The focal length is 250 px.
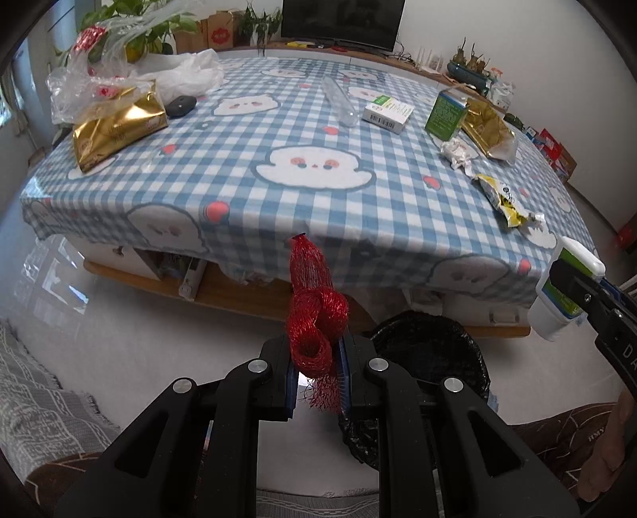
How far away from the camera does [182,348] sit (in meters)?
0.546

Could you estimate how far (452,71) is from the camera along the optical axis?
41.93 inches

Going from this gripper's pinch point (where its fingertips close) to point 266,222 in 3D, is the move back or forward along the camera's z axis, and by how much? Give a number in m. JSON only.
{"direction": "forward", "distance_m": 0.075}

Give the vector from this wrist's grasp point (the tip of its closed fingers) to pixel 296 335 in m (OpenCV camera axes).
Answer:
(-0.006, -0.010, -0.050)

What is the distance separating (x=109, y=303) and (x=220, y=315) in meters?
0.412

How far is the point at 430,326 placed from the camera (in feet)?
1.288

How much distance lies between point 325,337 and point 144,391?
0.685 meters

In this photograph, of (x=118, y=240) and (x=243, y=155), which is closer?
(x=243, y=155)

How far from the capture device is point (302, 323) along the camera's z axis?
0.270ft

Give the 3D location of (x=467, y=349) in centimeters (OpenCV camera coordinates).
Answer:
(27.8, 16.1, 36.9)

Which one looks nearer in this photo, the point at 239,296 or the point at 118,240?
the point at 118,240

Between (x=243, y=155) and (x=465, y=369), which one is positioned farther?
(x=465, y=369)

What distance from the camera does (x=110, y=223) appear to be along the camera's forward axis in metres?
0.226

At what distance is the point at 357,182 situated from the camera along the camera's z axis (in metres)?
0.237

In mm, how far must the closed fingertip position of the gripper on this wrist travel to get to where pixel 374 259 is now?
121

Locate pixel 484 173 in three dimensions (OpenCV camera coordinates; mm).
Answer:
(258, -135, 294)

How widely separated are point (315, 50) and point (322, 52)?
45 mm

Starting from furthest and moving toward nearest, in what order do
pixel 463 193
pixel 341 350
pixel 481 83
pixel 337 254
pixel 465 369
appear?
pixel 481 83 → pixel 465 369 → pixel 463 193 → pixel 337 254 → pixel 341 350

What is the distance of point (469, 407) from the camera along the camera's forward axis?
0.169 feet

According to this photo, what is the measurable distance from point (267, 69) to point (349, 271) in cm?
50.3

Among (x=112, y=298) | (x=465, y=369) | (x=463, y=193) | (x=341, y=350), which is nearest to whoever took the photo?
(x=341, y=350)

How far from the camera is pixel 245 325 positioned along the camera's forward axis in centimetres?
59.9

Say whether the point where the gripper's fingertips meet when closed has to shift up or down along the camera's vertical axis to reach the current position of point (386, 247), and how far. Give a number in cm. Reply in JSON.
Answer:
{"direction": "up", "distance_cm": 4.8}

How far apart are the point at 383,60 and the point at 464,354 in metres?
1.556

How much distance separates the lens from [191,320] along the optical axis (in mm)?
586

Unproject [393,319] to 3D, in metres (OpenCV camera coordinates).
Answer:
(0.125, 0.094, 0.375)

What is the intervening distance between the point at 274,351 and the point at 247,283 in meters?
0.384
